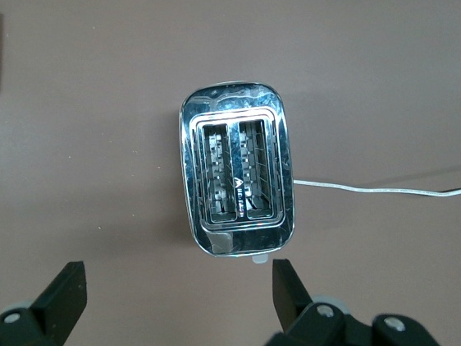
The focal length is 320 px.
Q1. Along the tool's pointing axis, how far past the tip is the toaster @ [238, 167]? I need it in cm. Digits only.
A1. 28.7

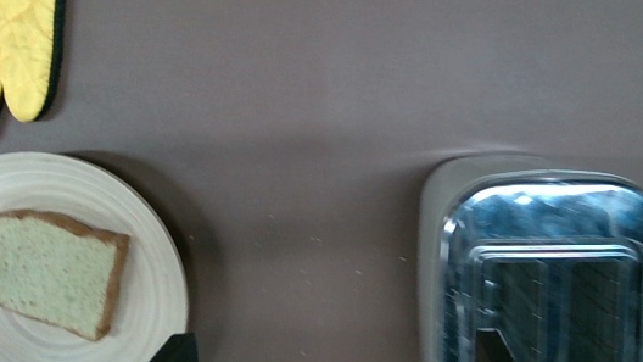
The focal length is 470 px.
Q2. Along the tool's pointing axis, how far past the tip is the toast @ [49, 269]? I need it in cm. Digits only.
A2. 30.8

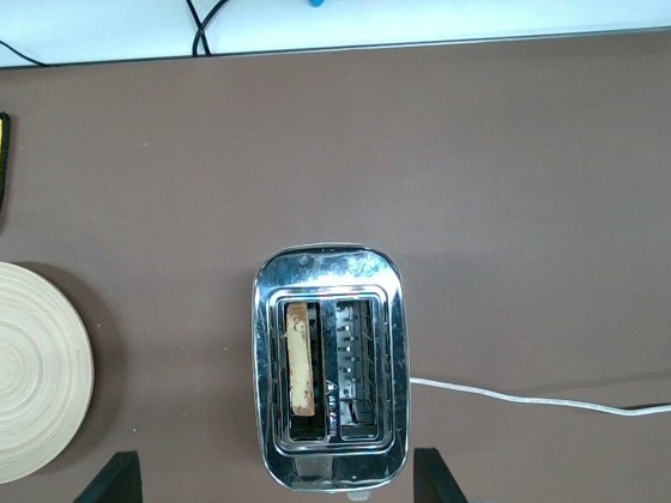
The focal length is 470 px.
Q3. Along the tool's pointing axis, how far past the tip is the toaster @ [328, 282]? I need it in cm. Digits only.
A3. 29.6

